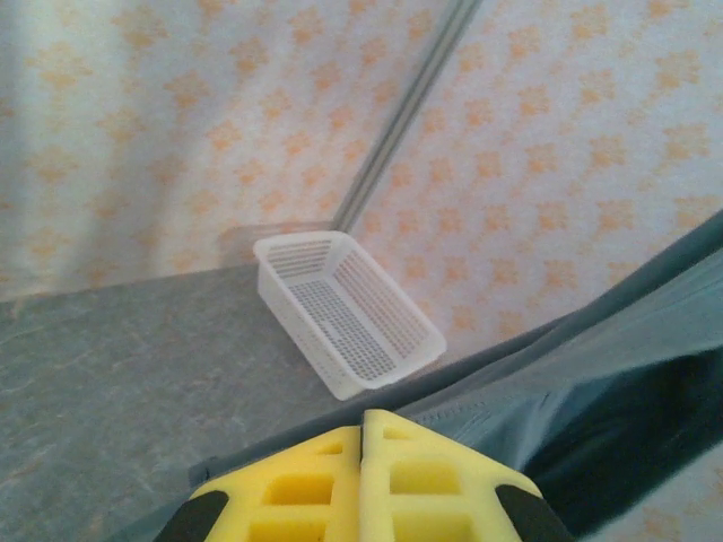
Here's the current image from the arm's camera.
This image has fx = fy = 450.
Depth reading at the spot at (411, 477)? A rough figure will do. about 7 centimetres
How much distance separates the camera from the spot at (51, 282)? A rough figure will do. about 65 centimetres
For this image, determine the depth of the spot at (165, 419). A rough figure will do. about 60 centimetres
